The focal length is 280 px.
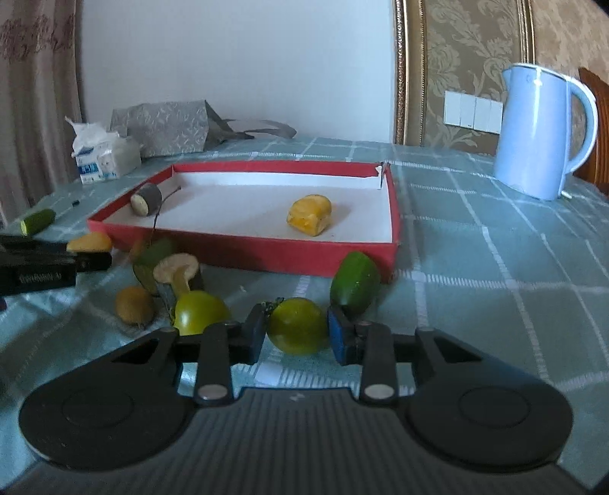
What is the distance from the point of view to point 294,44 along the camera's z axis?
26.83 inches

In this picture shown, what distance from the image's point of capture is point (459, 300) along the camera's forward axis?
0.615 ft

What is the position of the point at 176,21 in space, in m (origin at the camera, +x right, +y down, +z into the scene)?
(-0.405, -0.751, 0.684)

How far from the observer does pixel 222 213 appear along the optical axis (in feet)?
1.05

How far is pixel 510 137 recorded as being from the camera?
37.5cm

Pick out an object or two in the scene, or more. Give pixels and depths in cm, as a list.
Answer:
- green tomato (298, 325): 13.0 cm
- kiwi (134, 304): 17.1 cm

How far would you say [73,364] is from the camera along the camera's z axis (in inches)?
5.51

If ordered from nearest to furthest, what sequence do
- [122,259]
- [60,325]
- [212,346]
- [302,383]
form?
[212,346], [302,383], [60,325], [122,259]

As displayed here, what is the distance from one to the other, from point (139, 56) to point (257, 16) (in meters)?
0.48

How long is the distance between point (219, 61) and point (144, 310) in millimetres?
851

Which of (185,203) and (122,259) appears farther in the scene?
(185,203)

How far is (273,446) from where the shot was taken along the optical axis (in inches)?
1.61

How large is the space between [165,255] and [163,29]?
970 millimetres

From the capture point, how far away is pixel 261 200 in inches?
13.55

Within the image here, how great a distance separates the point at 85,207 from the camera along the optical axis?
384mm

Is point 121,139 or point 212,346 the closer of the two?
point 212,346

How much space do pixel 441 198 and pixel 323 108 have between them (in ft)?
1.79

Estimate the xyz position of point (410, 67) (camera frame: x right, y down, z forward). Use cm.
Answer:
(28.5, -42.9, 56.3)
